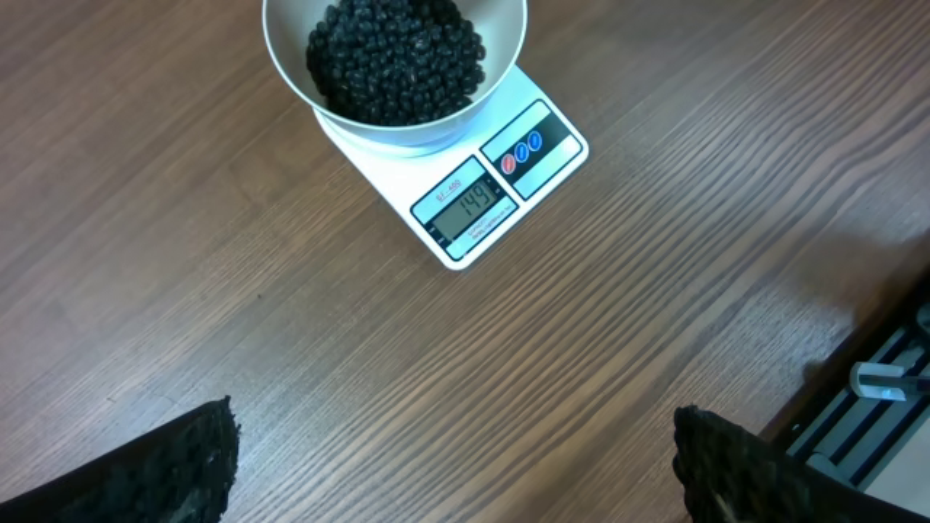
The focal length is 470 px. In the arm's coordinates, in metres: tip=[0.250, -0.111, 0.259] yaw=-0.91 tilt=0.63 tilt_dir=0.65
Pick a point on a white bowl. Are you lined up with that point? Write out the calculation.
White bowl: at (288, 34)
Going straight down, the gripper lands at: (462, 366)
Error right in the image ≈ -0.120 m
Error up in the image ≈ 0.221 m
Image right, in the arm's axes = (cos(yaw), sin(yaw)) = (cos(-0.91), sin(-0.91)) = (0.614, -0.790)
Image up, in the arm's axes = (-sin(yaw), cos(yaw)) = (0.790, 0.614)
Move = error right × image right + error up × image up = -0.120 × (0.614, -0.790) + 0.221 × (0.790, 0.614) = (0.101, 0.230) m
New position = tip + move = (0.250, -0.111) + (0.101, 0.230) = (0.351, 0.119) m
Length of the move = √(0.101² + 0.230²) = 0.251 m
Lined up (within 0.02 m)? 0.251 ≥ 0.02, so no
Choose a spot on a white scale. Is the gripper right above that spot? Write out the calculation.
White scale: at (467, 189)
Going straight down, the gripper lands at: (462, 366)
Error right in the image ≈ 0.002 m
Error up in the image ≈ 0.134 m
Image right, in the arm's axes = (cos(yaw), sin(yaw)) = (cos(-0.91), sin(-0.91)) = (0.614, -0.790)
Image up, in the arm's axes = (-sin(yaw), cos(yaw)) = (0.790, 0.614)
Move = error right × image right + error up × image up = 0.002 × (0.614, -0.790) + 0.134 × (0.790, 0.614) = (0.107, 0.081) m
New position = tip + move = (0.250, -0.111) + (0.107, 0.081) = (0.357, -0.030) m
Length of the move = √(0.107² + 0.081²) = 0.134 m
Lined up (within 0.02 m)? 0.134 ≥ 0.02, so no
